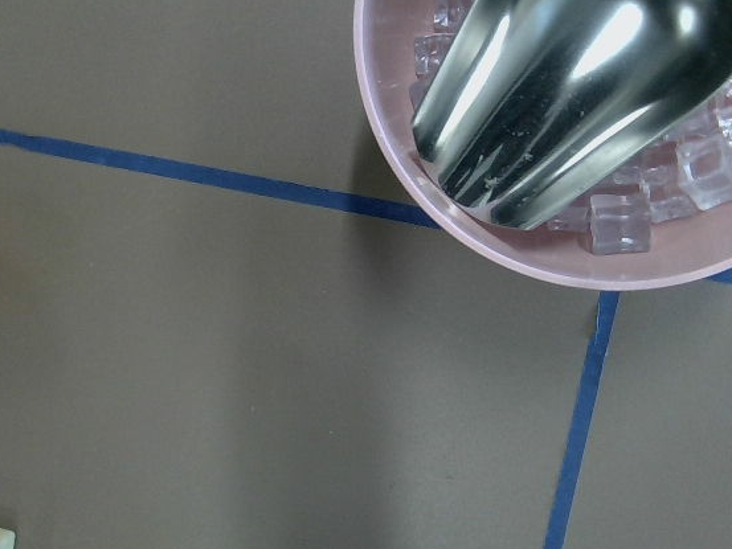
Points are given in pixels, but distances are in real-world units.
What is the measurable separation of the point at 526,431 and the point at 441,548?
0.082m

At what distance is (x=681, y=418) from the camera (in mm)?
325

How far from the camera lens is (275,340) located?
1.139 ft

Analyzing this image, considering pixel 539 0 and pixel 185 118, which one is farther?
pixel 185 118

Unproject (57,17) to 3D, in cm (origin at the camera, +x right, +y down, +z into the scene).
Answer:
(-17.5, -14.6, 34.9)

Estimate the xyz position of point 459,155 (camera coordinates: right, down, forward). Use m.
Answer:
(0.041, -0.052, 0.268)

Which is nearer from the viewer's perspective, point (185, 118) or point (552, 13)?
point (552, 13)

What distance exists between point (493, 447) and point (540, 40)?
211 mm

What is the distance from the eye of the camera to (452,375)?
1.106 ft

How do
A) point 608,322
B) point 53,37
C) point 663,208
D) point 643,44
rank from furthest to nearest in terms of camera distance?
point 53,37 > point 608,322 > point 663,208 > point 643,44

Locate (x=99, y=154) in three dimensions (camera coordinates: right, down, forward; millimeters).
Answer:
(-151, -69, 351)

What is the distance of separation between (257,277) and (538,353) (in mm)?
161

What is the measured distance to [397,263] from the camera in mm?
337

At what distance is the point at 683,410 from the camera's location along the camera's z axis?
325 mm

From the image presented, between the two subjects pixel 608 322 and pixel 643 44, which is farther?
pixel 608 322

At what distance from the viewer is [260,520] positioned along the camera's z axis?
1.162ft

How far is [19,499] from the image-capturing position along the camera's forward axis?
36.9 centimetres

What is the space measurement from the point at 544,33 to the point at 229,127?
0.579 feet

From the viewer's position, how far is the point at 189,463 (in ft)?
1.171

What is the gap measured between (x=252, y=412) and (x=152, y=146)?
161 mm

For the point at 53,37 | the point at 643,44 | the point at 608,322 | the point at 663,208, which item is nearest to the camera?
the point at 643,44

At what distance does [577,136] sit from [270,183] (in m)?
0.167

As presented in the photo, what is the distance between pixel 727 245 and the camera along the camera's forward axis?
9.46 inches
